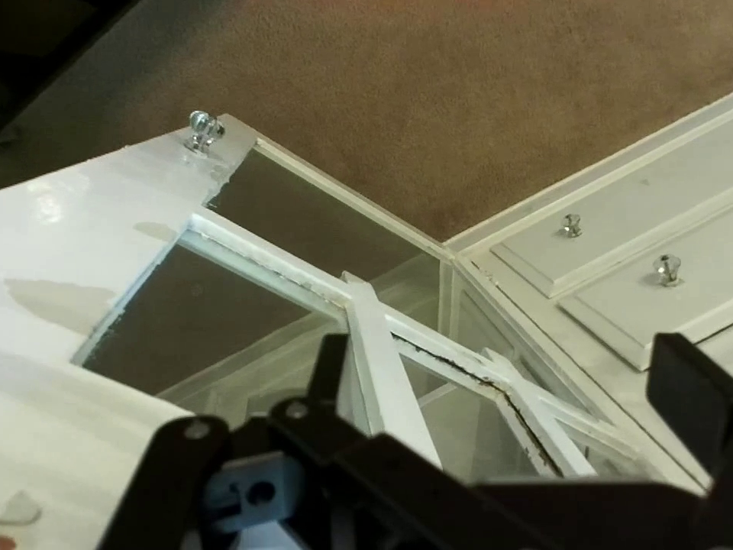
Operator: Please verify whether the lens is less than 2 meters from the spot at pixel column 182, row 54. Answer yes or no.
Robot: Yes
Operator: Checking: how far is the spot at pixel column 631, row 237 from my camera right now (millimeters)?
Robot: The depth is 795 millimeters.
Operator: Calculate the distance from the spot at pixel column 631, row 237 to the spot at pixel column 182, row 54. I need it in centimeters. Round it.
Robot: roughly 77 centimeters
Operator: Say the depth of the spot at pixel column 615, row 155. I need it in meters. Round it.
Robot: The spot at pixel column 615, row 155 sits about 1.09 meters away.
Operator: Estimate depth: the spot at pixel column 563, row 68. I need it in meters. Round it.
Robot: 1.03 meters.
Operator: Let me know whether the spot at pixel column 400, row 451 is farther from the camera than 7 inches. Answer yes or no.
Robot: No
